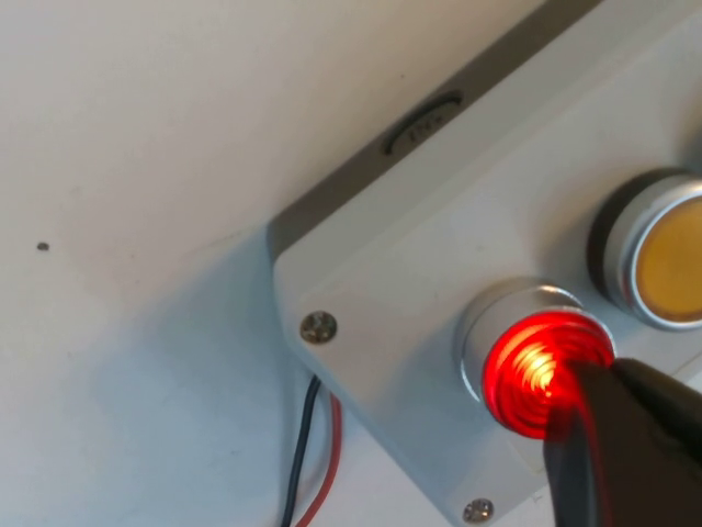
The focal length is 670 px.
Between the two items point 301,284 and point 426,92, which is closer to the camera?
point 301,284

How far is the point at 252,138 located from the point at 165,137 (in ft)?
0.079

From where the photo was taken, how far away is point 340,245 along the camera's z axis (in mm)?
120

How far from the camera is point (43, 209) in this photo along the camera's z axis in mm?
189

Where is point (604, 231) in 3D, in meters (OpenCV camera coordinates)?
(0.043, -0.007, 0.115)

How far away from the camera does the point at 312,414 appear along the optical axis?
21.7 centimetres

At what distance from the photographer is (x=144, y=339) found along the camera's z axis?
0.204 m

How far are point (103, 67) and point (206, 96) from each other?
0.090 ft

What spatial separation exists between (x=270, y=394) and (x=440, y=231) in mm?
119

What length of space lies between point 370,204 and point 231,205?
0.264 ft

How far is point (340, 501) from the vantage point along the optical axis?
0.752 feet

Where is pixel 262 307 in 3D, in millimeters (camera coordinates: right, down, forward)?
(-28, 12, 206)

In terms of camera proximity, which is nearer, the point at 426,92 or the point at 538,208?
the point at 538,208

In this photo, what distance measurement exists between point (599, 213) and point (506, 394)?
0.115 ft

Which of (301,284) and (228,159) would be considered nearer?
(301,284)

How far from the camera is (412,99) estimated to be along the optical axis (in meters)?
0.192

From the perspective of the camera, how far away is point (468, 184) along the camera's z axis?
0.367ft

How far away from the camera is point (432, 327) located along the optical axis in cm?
12.0

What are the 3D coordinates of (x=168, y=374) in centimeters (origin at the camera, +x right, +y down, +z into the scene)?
(-5.8, 3.3, 20.8)

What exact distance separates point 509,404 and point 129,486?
15.1cm

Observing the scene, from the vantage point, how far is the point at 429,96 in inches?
7.59
